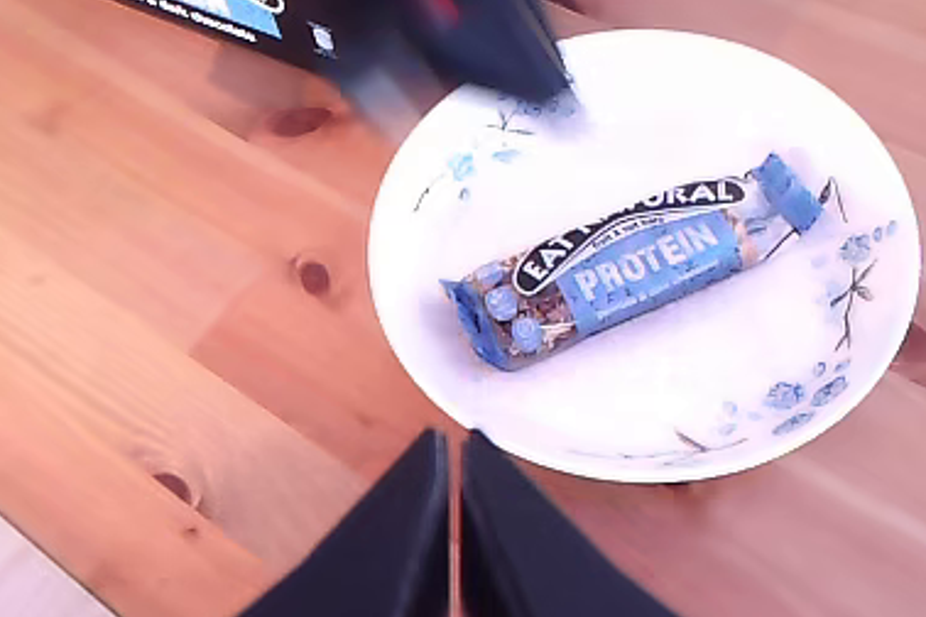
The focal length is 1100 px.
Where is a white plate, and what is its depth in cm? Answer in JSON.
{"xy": [726, 378], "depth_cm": 39.4}
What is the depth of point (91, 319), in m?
0.454
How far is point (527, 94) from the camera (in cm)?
28.1
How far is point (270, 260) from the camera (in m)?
0.459
